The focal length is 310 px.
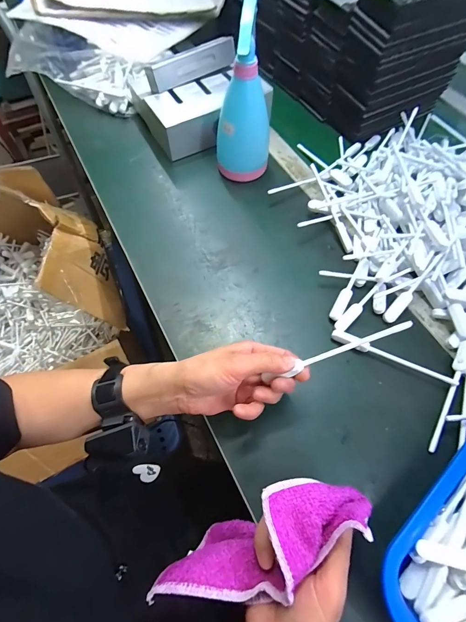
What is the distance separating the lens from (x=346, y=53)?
51.0cm

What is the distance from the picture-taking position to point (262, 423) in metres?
0.345

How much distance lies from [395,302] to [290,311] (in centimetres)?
13.5

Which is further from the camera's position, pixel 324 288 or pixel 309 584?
pixel 324 288

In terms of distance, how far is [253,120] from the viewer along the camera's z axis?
0.464m

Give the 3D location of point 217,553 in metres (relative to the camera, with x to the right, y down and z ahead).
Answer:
(-0.013, 0.211, 0.254)

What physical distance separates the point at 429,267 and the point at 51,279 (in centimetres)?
56.4

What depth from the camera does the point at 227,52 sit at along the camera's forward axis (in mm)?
559

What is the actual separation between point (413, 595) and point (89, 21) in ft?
3.113

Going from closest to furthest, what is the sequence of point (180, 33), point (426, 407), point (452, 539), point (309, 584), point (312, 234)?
point (309, 584)
point (452, 539)
point (426, 407)
point (312, 234)
point (180, 33)

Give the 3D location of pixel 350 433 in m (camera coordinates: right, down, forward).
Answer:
(0.131, 0.138, 0.339)

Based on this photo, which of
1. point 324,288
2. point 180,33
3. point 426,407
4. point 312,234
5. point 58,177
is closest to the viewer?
point 426,407

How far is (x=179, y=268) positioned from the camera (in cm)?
44.9

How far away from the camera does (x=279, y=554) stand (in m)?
0.215

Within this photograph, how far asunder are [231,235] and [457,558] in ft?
1.412

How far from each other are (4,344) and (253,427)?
68.2cm

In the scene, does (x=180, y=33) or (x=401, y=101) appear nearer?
(x=401, y=101)

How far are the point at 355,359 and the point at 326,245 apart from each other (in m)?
0.179

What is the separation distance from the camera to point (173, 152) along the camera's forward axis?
0.533 metres

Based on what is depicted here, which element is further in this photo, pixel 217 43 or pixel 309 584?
pixel 217 43

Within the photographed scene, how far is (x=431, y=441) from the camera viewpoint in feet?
1.077

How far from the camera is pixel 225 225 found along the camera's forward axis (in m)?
0.478

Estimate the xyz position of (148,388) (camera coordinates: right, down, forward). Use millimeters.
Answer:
(-85, 78, 303)
